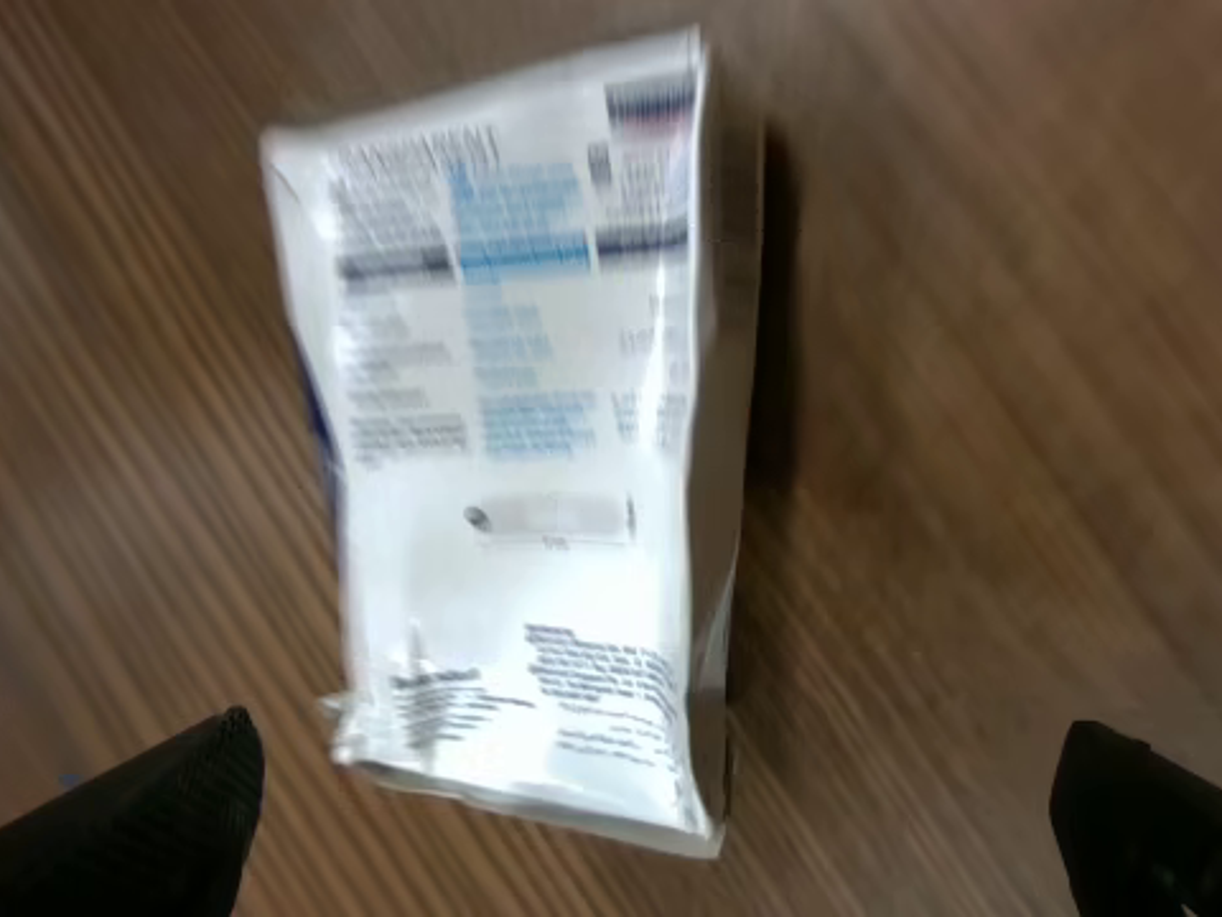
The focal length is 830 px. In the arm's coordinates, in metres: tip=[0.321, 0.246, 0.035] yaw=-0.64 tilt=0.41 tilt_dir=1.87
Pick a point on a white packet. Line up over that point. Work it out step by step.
White packet: at (520, 217)
Spot straight below the gripper: (724, 653)
Offset right in the image: about -0.026 m
Offset up in the image: about 0.062 m
Image right, in the arm's axes = (cos(yaw), sin(yaw)) = (cos(-0.64), sin(-0.64)) = (0.802, -0.597)
Image up, in the arm's axes = (-sin(yaw), cos(yaw)) = (0.597, 0.802)
Move = offset right * image right + offset up * image up = -0.026 * (0.802, -0.597) + 0.062 * (0.597, 0.802) = (0.016, 0.065) m
Goal = tip + move = (0.321, 0.246) + (0.016, 0.065) = (0.337, 0.311) m
Length of the move = sqrt(0.016^2 + 0.065^2) = 0.067 m
Already lined up (within 0.02 m)? 0.067 >= 0.02, so no
